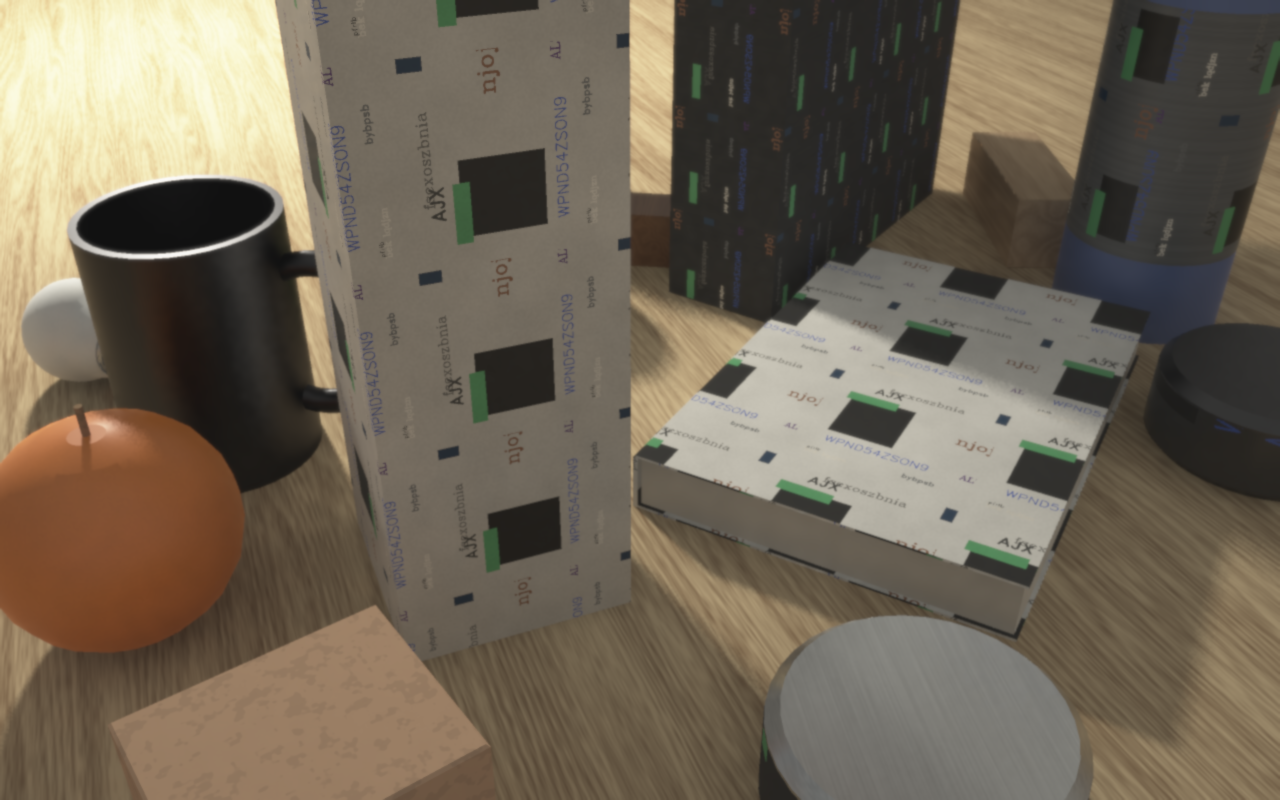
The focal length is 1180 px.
Operator: how long is the mug
I need it in cm. A rough figure will do. Spell it out.
Robot: twelve centimetres
Operator: What would you say the width of the mug is (cm)? A rough figure will do. Spell it out.
Robot: seven centimetres
Operator: Where along the depth axis is the book, counting from the camera (cm)? A rough figure will do. Spell it out.
Robot: forty-four centimetres
